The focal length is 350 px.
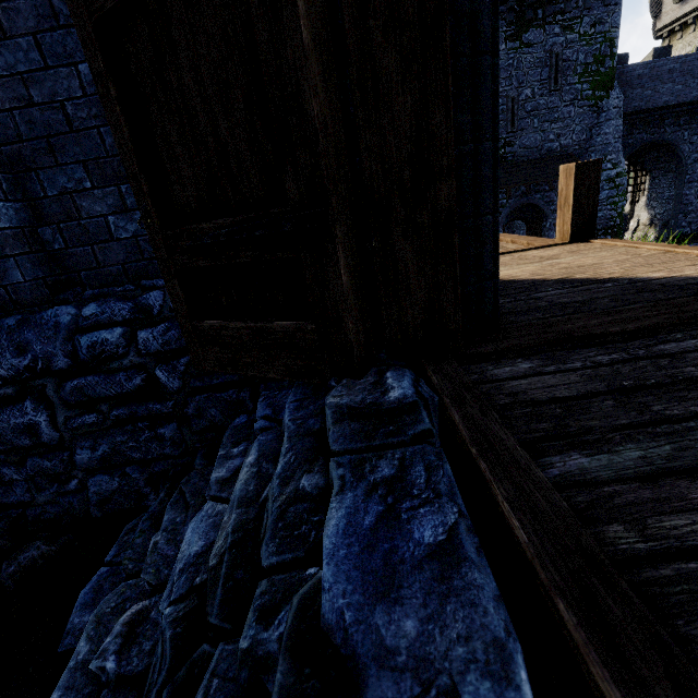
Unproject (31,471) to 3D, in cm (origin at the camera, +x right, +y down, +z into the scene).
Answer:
(-239, 92, 262)

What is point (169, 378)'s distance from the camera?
2.52m

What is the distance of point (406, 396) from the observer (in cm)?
160

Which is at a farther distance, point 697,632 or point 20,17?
point 20,17

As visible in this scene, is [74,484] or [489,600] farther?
[74,484]

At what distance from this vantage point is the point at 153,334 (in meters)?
2.53

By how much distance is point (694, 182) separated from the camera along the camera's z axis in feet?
79.9

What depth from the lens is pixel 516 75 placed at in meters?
19.1

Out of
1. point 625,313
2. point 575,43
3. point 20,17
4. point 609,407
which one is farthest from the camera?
point 575,43

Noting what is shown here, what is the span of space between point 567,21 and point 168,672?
2786cm

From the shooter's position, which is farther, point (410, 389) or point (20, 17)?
point (20, 17)

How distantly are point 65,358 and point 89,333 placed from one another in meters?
0.24

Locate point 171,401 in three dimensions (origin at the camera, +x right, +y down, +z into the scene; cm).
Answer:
(-131, 39, 259)

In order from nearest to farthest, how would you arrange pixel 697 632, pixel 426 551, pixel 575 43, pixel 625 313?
pixel 697 632
pixel 426 551
pixel 625 313
pixel 575 43

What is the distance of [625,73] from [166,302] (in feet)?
102

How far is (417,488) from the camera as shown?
1141 millimetres

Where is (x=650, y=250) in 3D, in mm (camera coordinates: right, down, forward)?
(3132, -1025, 3625)

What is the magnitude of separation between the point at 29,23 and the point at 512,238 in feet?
21.2

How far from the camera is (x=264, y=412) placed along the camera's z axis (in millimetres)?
2258

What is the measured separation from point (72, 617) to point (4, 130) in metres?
3.24

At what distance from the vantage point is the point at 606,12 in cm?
1823

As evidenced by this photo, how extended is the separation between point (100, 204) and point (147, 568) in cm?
255

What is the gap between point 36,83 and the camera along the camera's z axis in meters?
2.39
